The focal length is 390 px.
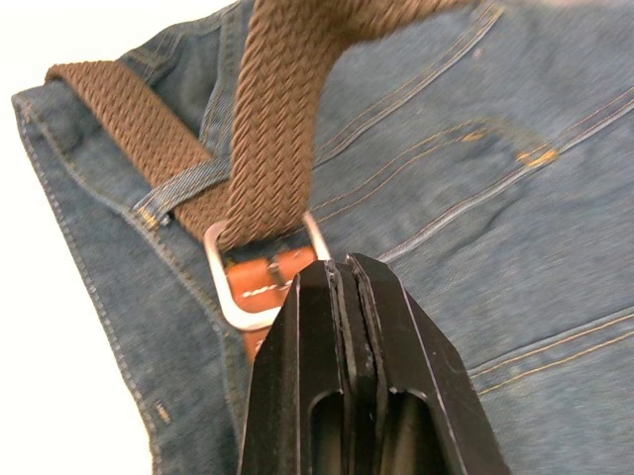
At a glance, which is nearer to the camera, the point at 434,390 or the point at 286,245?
the point at 434,390

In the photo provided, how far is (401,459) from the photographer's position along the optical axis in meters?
0.06

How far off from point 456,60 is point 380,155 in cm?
8.8

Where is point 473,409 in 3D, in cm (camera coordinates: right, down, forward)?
(2.2, 2.5, 5.5)

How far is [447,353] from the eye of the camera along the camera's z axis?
0.206 ft

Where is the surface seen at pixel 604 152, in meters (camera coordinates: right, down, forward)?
(0.137, -0.039, 0.184)

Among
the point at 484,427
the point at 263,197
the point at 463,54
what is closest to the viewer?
the point at 484,427

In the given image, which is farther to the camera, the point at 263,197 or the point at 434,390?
the point at 263,197

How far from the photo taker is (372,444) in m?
0.06

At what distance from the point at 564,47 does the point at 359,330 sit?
0.24 metres

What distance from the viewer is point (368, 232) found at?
0.15m

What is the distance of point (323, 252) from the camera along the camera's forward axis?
4.52 inches

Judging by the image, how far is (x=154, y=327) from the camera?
0.375ft

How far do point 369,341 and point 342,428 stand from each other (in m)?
0.01

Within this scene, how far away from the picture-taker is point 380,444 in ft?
0.20

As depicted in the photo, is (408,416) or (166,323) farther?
(166,323)

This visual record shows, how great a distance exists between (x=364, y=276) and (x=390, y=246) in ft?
0.23

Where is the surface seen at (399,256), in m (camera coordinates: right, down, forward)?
(0.030, 0.008, 0.142)

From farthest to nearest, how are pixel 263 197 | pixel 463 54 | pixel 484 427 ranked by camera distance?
1. pixel 463 54
2. pixel 263 197
3. pixel 484 427

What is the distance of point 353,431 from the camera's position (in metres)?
0.06

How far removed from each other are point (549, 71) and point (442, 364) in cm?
21.8

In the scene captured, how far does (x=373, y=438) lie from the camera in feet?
0.20
